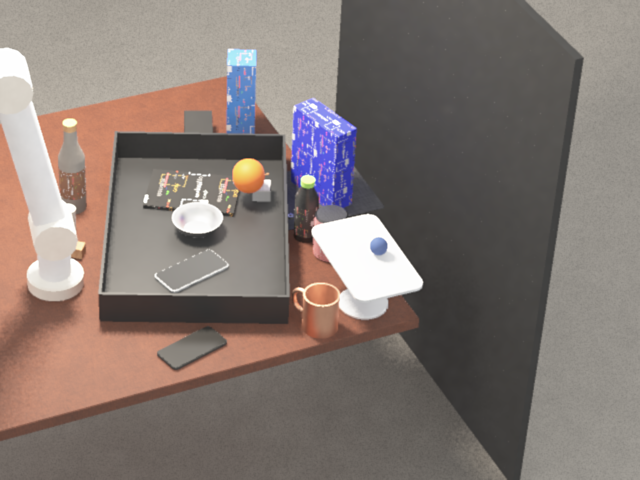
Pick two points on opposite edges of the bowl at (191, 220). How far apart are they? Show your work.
True size ≈ 10.8 cm
Edges: (173, 220), (221, 220)
Size in the image = 221 − 173 = 48 px
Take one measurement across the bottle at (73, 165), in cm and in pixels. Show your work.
True size ≈ 5.8 cm
Edges: (58, 167), (84, 165)
Size in the image = √((84 − 58)² + (167 − 165)²) = 26 px
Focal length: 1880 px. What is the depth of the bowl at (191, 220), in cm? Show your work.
Depth = focal length × true size / size in the image = 1880 × 10.8 / 48 = 423.0 cm
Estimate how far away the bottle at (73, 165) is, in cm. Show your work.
Depth = focal length × true size / size in the image = 1880 × 5.8 / 26 = 419.4 cm
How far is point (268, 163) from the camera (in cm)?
444.1
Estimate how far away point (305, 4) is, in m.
6.231
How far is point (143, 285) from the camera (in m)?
4.062
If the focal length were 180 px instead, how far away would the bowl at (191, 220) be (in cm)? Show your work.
Depth = focal length × true size / size in the image = 180 × 10.8 / 48 = 40.5 cm
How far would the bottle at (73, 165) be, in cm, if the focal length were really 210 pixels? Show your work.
Depth = focal length × true size / size in the image = 210 × 5.8 / 26 = 46.8 cm
